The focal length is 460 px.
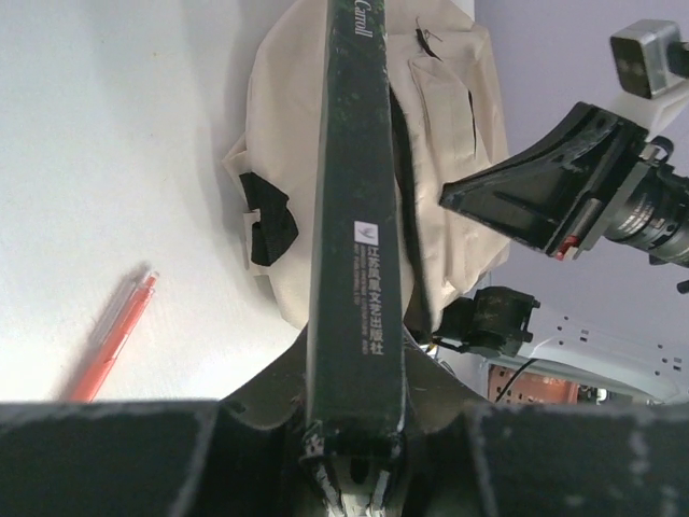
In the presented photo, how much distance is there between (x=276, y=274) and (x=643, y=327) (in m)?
0.76

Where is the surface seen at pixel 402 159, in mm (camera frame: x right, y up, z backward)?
(57, 97, -456)

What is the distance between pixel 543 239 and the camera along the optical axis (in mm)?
328

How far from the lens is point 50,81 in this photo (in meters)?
0.25

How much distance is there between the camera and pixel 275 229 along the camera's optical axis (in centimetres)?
34.4

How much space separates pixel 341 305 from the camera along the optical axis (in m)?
0.08

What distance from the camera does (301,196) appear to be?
0.35m

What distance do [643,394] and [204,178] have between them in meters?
0.56

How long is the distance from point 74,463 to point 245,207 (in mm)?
349

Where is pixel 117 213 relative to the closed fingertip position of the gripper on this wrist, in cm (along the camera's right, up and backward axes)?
(-14.2, 4.6, -13.7)

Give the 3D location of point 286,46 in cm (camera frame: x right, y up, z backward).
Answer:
(-4.8, 17.7, -38.9)

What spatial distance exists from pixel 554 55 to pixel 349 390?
0.82 m

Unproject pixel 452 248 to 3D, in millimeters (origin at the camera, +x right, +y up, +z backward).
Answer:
(119, 11, -506)

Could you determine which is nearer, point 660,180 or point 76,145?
point 76,145

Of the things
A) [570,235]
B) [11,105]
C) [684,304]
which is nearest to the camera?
[11,105]

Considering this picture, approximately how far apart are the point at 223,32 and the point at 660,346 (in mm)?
576

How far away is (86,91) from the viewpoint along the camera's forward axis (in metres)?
0.26

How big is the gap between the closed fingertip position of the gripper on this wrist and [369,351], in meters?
0.07

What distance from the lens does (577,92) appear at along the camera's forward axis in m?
0.73

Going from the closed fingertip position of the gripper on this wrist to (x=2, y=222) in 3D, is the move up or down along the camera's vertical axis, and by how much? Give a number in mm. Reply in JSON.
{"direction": "up", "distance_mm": 37}

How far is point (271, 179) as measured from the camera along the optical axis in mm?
340

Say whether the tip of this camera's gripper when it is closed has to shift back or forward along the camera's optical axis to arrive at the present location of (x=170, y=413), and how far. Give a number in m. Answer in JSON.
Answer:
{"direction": "back", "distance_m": 0.115}

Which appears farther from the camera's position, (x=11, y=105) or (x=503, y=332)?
(x=503, y=332)

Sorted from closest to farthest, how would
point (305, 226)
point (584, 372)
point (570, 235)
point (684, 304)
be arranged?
1. point (570, 235)
2. point (305, 226)
3. point (584, 372)
4. point (684, 304)

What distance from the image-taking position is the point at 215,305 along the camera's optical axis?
0.36m

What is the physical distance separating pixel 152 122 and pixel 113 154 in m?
0.03

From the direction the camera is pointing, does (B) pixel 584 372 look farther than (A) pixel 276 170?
Yes
